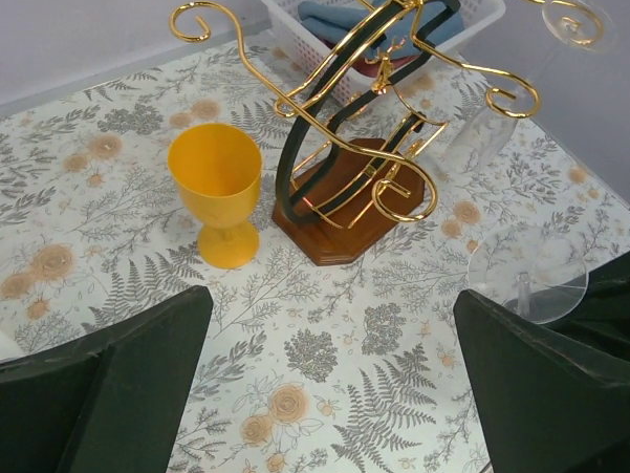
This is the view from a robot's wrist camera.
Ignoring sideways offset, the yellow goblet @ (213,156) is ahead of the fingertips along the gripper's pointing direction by 0.246 meters.
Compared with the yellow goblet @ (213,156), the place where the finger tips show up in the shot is lower.
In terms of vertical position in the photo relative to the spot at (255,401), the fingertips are further up.
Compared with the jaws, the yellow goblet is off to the left.
